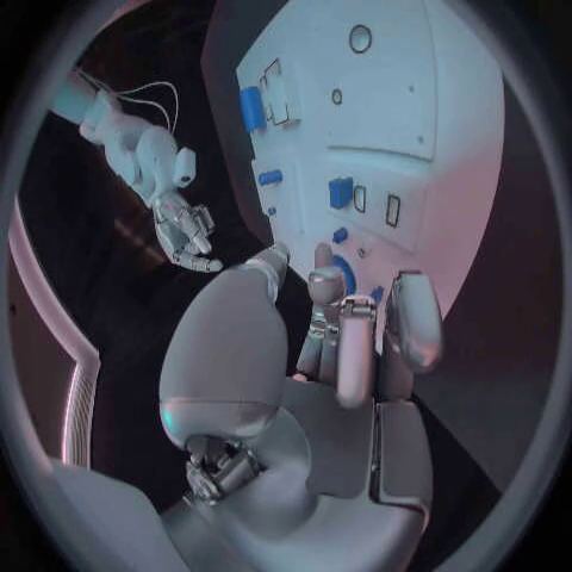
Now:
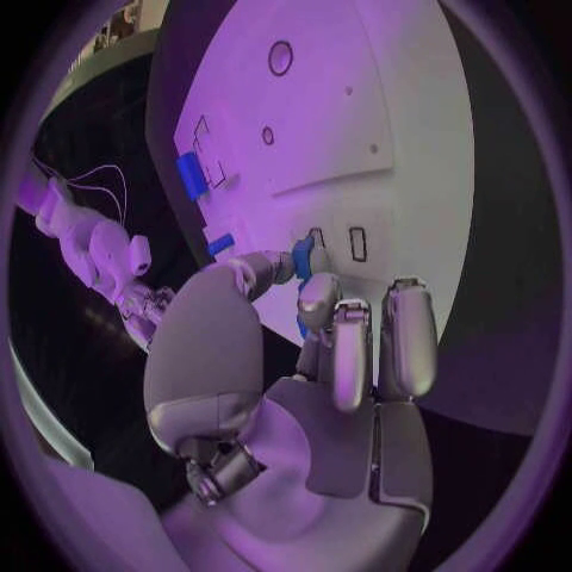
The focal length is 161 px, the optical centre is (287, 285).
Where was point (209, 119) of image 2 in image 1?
[283, 64]
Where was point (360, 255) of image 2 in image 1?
[392, 220]
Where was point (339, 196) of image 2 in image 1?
[385, 166]
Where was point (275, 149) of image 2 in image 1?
[341, 110]
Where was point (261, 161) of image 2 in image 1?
[325, 115]
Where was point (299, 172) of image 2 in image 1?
[357, 135]
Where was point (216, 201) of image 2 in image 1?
[272, 138]
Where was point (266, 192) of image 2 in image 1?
[324, 143]
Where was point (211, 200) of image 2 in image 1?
[267, 135]
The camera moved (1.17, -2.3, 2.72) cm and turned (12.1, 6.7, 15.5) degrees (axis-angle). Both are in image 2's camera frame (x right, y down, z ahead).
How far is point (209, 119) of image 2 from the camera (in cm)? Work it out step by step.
Match in image 1: (283, 64)
Lens distortion: too large to triangulate
Depth ≈ 12.3 cm
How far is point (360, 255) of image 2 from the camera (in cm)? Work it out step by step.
Match in image 1: (392, 220)
Lens distortion: too large to triangulate
Depth ≈ 11.8 cm
